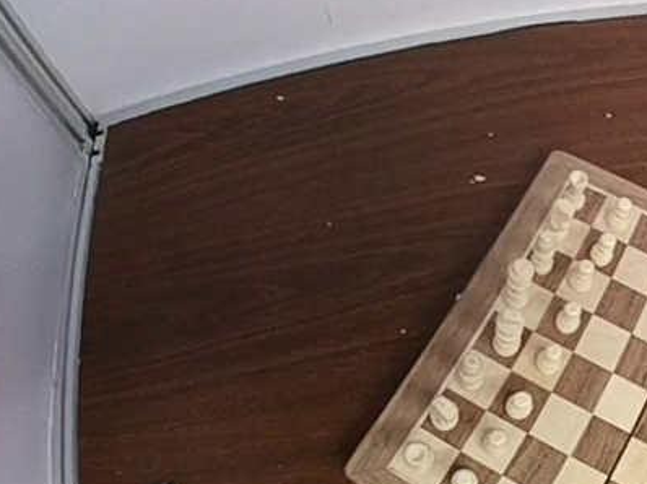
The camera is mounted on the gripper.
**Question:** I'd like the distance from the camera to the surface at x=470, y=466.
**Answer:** Around 12.0 inches

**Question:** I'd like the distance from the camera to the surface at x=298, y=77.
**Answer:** Around 21.2 inches

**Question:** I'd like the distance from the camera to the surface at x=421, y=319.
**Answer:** Around 15.1 inches

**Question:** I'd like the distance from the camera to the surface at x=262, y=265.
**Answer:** Around 17.3 inches

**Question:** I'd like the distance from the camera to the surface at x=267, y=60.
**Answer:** Around 22.4 inches

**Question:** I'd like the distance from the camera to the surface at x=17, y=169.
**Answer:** Around 19.5 inches

